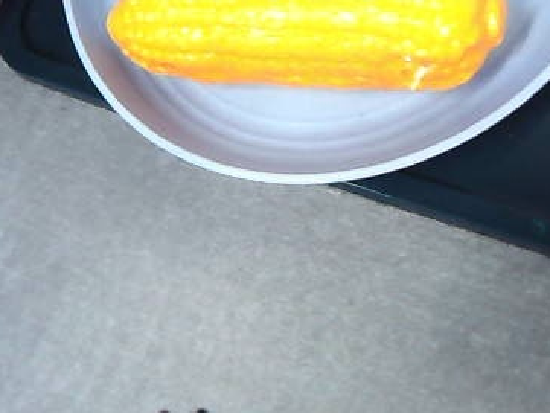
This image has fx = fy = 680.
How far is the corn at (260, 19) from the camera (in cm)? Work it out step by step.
Physical size ≈ 13.3 cm
Opposite edges: (108, 19), (505, 19)
Apparent size = 505 - 108 = 397 px
Distance = focal length · physical size / apparent size = 680 · 13.3 / 397 = 22.8 cm
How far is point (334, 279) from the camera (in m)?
0.25
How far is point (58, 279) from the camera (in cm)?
28.4
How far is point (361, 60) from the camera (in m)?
0.22
